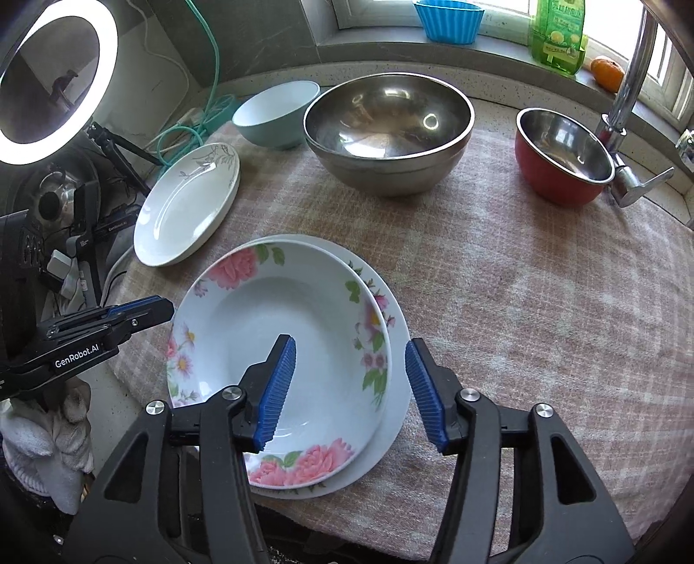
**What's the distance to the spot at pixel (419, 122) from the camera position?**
0.214 m

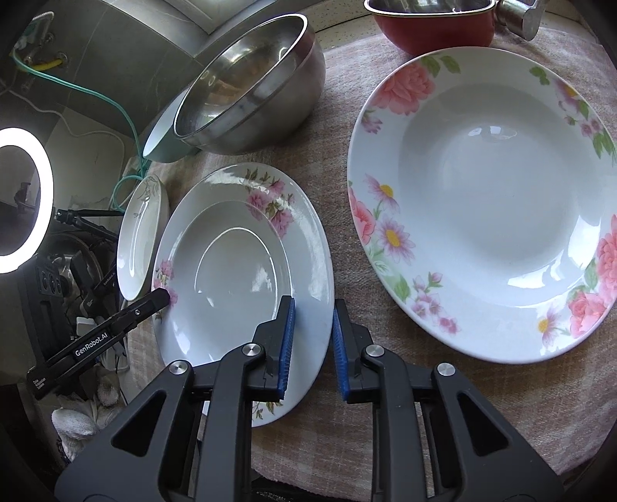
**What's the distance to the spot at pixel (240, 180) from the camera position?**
0.167 m

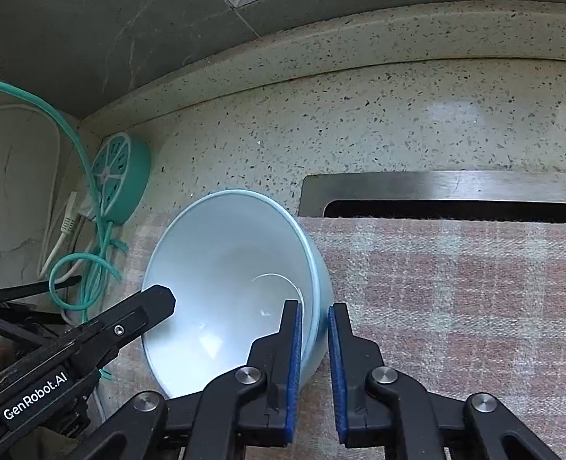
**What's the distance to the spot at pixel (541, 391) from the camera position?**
0.105 m

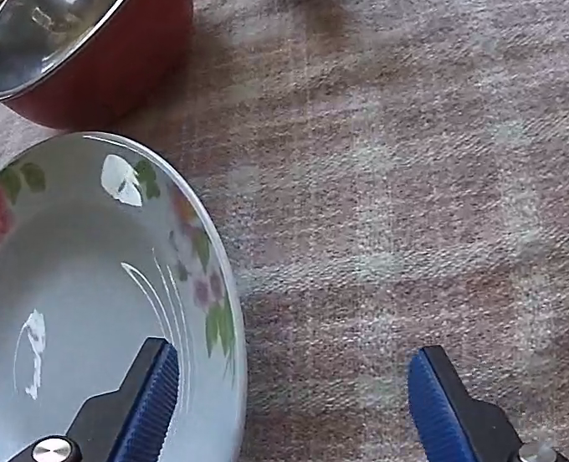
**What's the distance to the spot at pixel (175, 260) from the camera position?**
0.164 m

